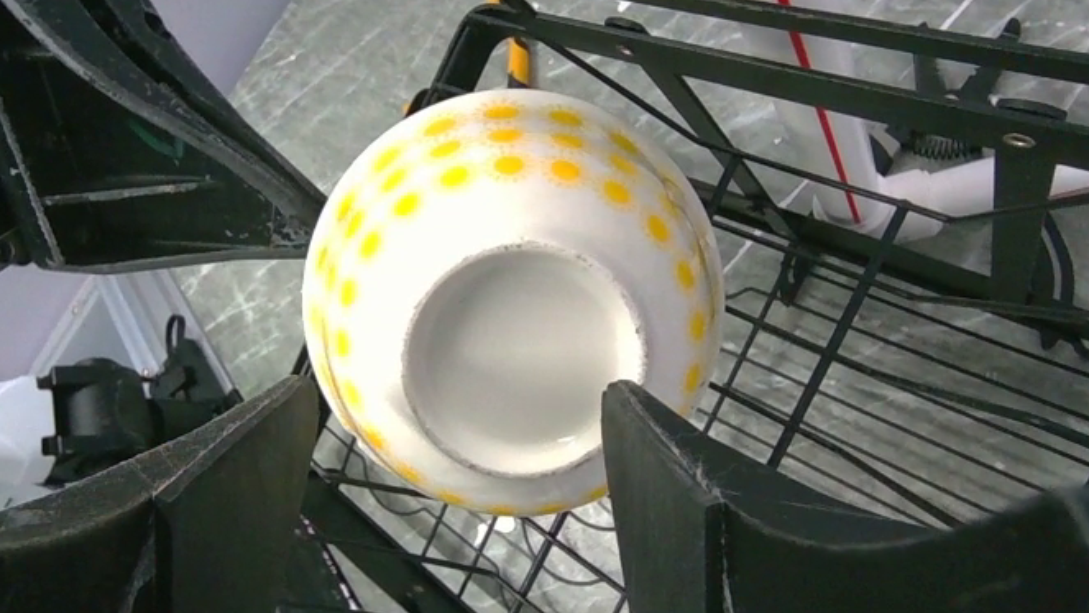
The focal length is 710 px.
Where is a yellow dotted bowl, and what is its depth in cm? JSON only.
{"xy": [514, 286], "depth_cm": 15.2}
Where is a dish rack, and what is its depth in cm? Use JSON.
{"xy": [925, 385], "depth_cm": 34.8}
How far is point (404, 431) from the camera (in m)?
0.163
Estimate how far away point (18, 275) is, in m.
0.731
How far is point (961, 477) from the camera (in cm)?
33.4
